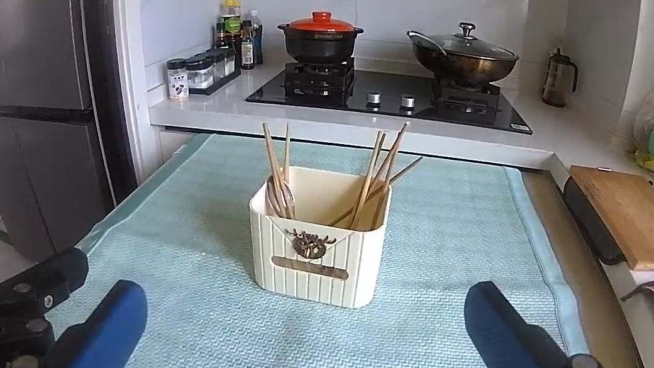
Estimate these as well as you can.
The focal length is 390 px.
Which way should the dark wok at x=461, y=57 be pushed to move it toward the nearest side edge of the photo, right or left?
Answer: Right
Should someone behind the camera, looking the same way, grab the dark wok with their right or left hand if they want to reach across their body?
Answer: Left
